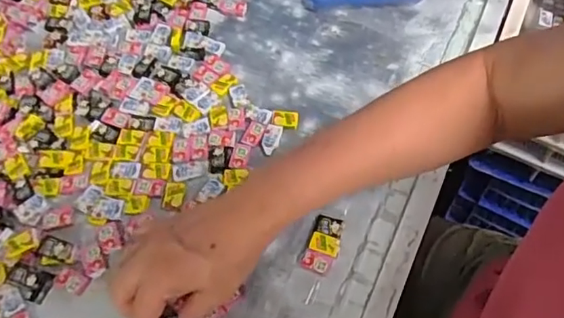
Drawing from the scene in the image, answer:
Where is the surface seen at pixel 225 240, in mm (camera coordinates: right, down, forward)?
(-41, 60, 425)

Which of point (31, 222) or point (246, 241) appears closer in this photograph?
point (246, 241)

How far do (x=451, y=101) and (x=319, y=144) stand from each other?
0.360 ft

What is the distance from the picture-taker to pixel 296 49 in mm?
604

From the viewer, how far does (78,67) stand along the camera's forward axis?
603mm

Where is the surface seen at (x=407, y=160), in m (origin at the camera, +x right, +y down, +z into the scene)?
(0.102, 0.001, 0.427)

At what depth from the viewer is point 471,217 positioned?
95.5 cm

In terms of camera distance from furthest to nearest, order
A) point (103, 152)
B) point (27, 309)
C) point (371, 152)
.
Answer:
point (103, 152) > point (27, 309) > point (371, 152)

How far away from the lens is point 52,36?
626 millimetres

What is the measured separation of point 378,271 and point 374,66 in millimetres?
228

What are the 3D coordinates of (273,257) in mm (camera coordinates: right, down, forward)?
(-5, 88, 505)

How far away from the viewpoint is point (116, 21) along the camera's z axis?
62.4cm

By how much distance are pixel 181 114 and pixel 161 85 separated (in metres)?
0.043

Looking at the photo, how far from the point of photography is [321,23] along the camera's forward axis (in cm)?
61.7

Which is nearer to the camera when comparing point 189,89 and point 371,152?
point 371,152

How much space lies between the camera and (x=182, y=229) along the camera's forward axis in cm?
43.1

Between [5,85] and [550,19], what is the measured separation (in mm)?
633

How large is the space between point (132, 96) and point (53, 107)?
0.249 feet

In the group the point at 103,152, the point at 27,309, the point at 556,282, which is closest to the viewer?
the point at 556,282

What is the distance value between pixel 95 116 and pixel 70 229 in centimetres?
11.8

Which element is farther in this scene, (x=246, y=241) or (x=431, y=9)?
(x=431, y=9)

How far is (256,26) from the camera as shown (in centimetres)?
62.2

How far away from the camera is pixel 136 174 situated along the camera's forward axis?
545mm
